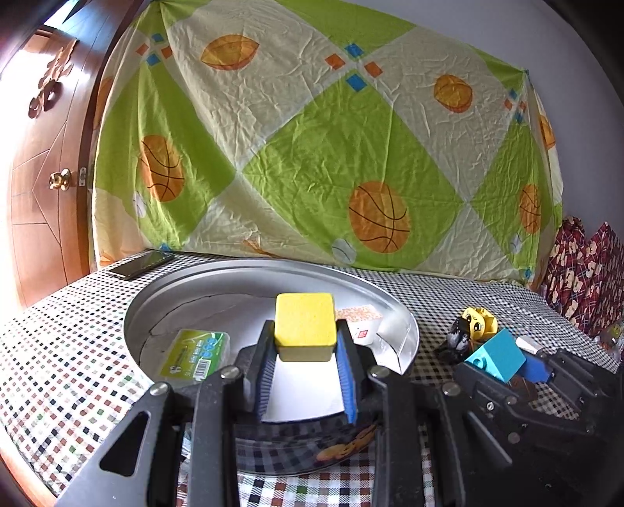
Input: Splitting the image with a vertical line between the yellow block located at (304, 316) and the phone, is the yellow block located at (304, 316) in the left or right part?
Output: right
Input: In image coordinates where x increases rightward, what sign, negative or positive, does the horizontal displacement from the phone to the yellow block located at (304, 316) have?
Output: positive
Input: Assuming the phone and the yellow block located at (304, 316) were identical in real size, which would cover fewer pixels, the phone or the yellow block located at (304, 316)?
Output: the phone
